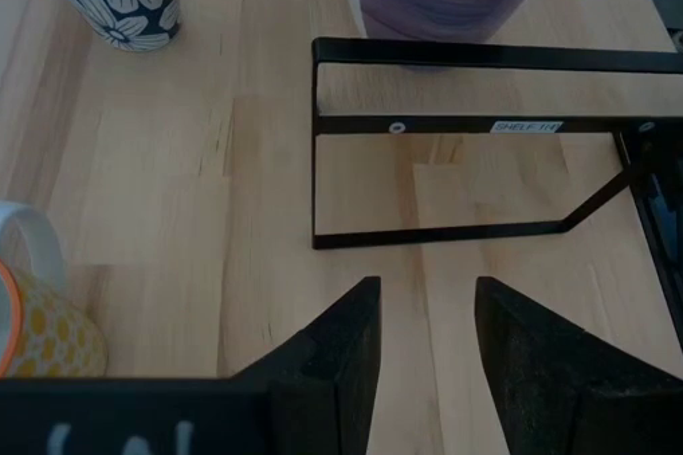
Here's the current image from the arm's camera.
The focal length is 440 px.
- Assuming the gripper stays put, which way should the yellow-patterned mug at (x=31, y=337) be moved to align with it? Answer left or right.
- right
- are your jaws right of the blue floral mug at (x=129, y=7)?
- yes
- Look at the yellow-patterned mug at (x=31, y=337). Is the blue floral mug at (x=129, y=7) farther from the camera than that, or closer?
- farther
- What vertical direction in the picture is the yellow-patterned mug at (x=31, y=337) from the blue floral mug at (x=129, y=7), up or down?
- down
